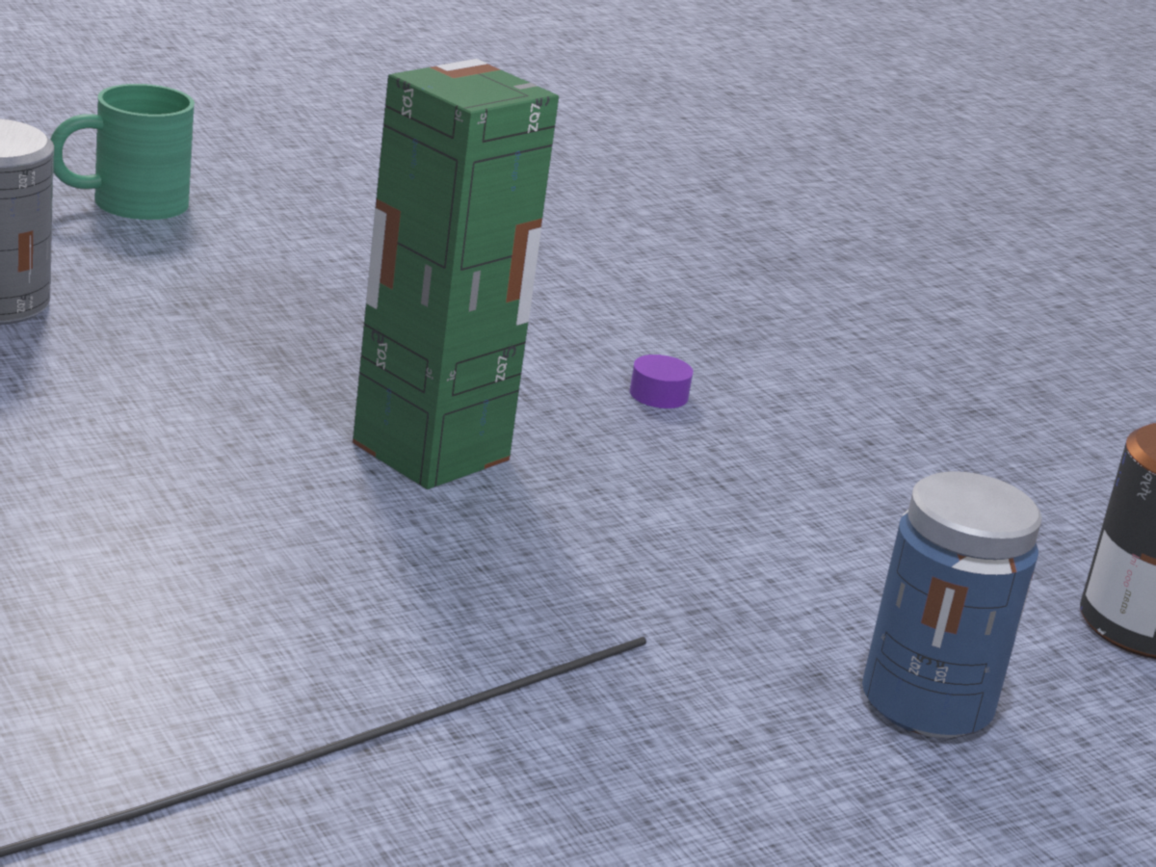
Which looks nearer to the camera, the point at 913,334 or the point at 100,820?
the point at 100,820

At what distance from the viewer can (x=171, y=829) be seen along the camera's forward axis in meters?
0.90

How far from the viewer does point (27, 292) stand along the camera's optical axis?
1296 mm

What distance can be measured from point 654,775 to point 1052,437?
0.49 m

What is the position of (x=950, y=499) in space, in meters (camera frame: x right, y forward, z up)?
(0.177, 1.006, -0.031)

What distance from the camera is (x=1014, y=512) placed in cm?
100.2

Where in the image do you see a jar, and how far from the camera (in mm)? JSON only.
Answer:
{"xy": [952, 604], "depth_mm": 996}

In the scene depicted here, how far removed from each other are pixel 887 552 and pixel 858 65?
958mm

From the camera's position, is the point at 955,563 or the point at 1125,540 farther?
the point at 1125,540

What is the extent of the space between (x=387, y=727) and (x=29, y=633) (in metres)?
0.18

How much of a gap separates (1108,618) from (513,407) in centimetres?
35.0

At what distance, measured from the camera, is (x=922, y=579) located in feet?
3.28

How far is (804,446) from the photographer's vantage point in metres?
1.30

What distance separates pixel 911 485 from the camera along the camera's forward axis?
127.4 cm

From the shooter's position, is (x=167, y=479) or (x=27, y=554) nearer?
(x=27, y=554)

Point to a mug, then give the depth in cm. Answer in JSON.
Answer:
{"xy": [135, 151], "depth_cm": 145.1}

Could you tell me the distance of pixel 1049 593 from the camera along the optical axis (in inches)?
46.40

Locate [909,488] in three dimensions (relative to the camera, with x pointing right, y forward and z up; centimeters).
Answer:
(19.9, 126.9, -3.3)

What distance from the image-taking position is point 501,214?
1.14 m
